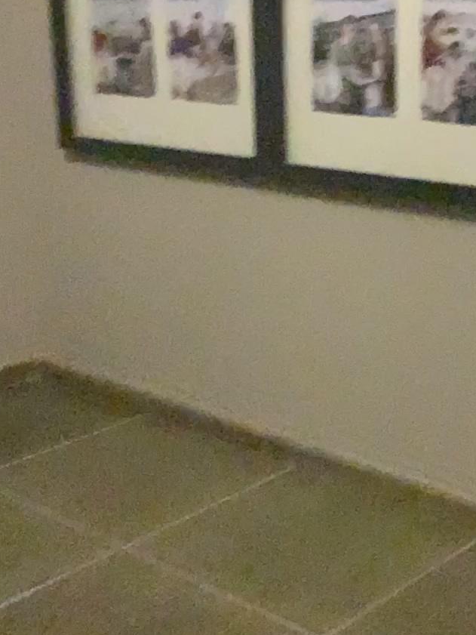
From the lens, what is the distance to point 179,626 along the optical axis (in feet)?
8.95

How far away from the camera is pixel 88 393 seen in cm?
417

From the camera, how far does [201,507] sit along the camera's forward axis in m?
3.29

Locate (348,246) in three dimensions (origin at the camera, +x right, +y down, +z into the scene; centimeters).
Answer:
(31, -20, 334)

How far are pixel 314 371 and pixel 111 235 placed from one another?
0.96 meters

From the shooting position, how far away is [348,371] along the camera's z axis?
11.3ft

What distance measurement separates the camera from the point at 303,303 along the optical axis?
351 centimetres

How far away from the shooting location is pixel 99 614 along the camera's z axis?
2.79 meters

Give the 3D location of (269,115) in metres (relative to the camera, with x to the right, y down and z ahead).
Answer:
(0.09, -0.58, 3.44)

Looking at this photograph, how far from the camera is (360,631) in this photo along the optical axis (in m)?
2.67

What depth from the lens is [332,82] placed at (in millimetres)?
3257

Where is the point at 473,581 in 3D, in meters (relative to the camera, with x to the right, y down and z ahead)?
(0.56, 0.62, 2.86)

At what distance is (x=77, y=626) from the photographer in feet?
9.01
